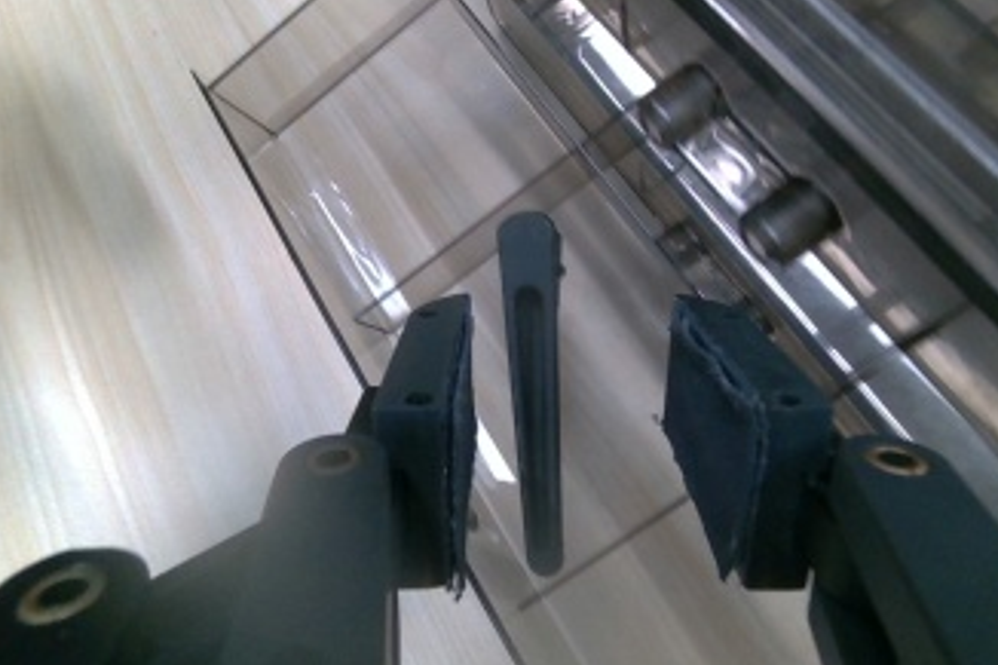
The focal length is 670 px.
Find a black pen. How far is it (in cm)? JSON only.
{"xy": [534, 387], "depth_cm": 13.3}
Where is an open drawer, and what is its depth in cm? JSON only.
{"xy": [326, 185], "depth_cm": 22.0}
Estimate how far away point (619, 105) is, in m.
0.199
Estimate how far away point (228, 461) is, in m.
0.203
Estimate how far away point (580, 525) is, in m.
0.174
